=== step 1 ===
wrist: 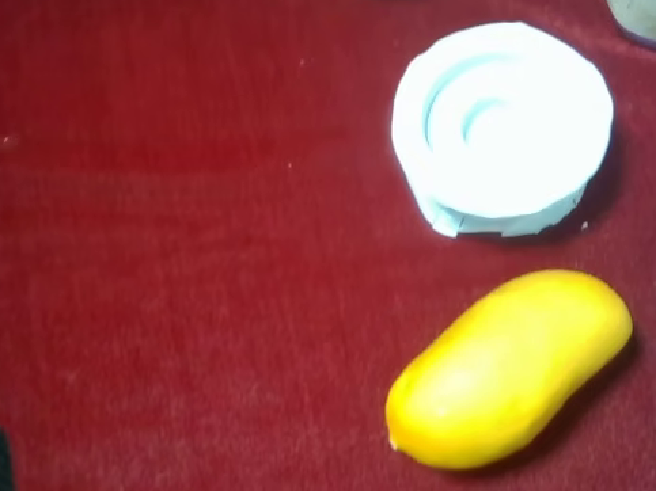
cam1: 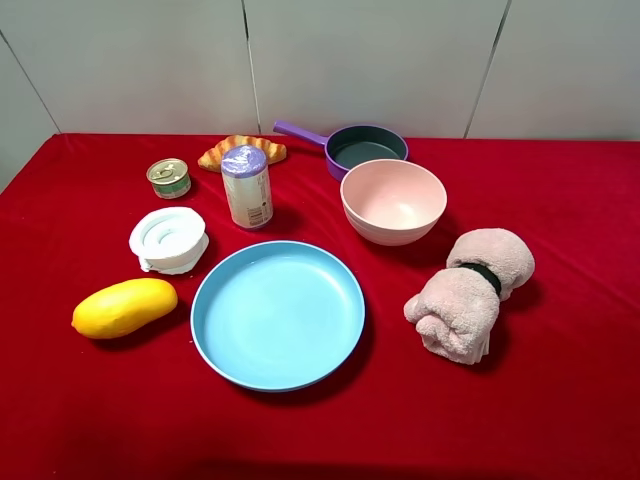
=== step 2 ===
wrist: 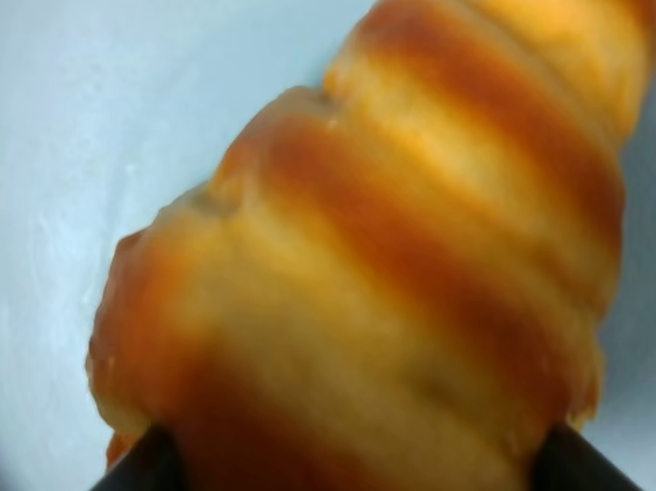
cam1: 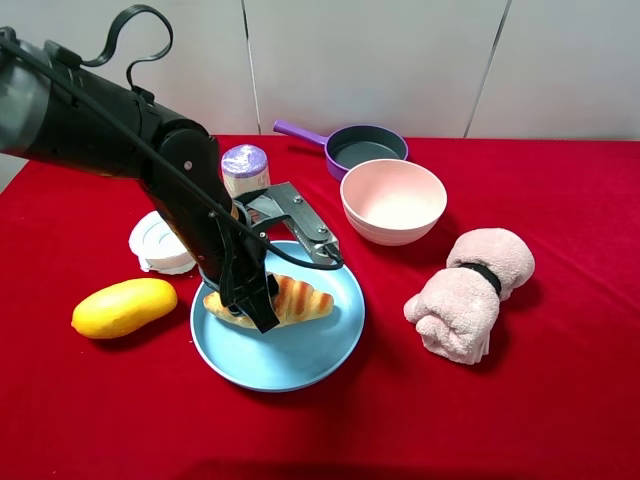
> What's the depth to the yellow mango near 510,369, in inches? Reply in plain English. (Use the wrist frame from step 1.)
The camera depth at the yellow mango near 510,369 is 13.5 in.
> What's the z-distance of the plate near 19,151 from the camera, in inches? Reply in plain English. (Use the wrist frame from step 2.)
The plate near 19,151 has a depth from the camera of 5.9 in.
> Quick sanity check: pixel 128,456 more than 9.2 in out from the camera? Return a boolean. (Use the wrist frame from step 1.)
True
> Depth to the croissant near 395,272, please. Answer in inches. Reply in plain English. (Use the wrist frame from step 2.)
The camera sees the croissant near 395,272 at a depth of 4.0 in.
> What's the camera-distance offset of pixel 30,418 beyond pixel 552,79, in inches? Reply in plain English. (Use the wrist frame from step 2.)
The camera's distance to pixel 30,418 is greater than its distance to pixel 552,79 by 1.6 in.
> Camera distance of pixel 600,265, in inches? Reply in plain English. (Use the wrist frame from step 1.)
The depth of pixel 600,265 is 16.2 in.
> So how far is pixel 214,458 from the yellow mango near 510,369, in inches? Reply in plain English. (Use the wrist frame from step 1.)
Going straight from pixel 214,458 to the yellow mango near 510,369 covers 5.9 in.
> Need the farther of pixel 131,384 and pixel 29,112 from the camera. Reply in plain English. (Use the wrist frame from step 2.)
For pixel 131,384 versus pixel 29,112, the deeper object is pixel 29,112.
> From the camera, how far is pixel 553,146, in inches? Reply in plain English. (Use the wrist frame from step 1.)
Along the camera's viewing axis, pixel 553,146 is 15.6 in out.
